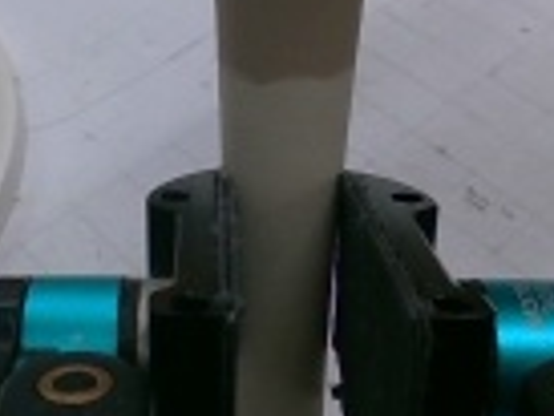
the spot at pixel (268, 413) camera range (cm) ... 9.4
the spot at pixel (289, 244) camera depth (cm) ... 9.0
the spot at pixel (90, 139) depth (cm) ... 27.7
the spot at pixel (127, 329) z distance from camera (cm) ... 8.3
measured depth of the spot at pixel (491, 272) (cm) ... 25.0
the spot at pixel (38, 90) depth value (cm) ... 29.1
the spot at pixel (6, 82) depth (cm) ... 27.8
